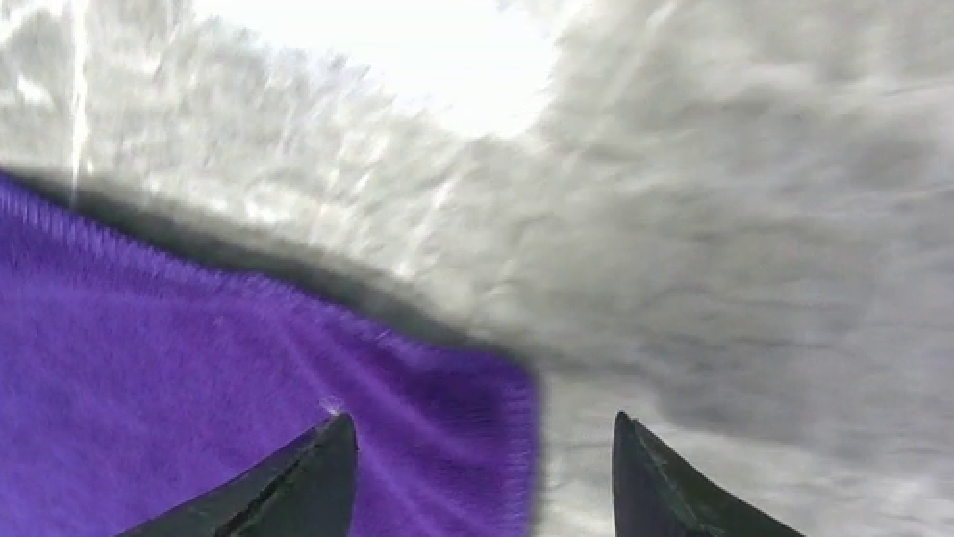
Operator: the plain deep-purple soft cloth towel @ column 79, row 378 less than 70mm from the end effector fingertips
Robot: no
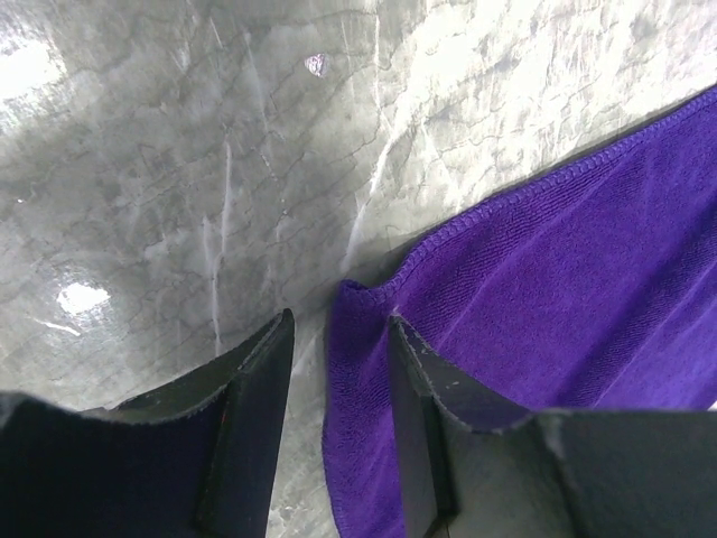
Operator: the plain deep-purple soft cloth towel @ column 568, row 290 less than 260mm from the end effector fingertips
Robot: yes
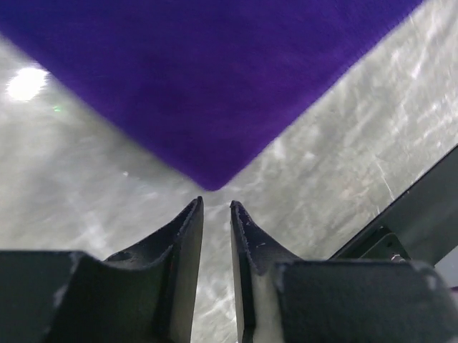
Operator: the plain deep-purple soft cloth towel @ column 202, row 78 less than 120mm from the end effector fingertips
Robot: yes
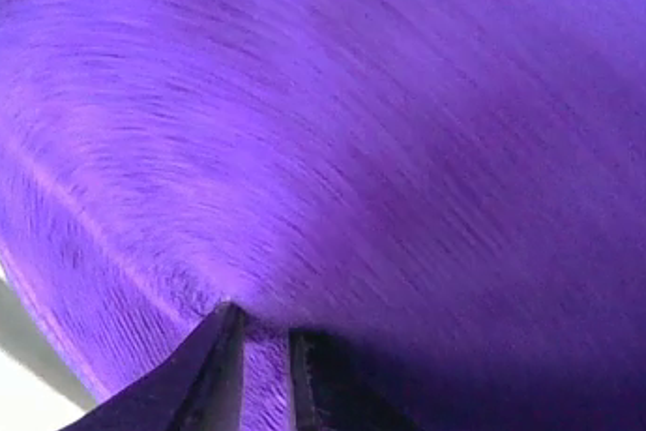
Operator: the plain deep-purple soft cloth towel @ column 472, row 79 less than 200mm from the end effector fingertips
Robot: yes
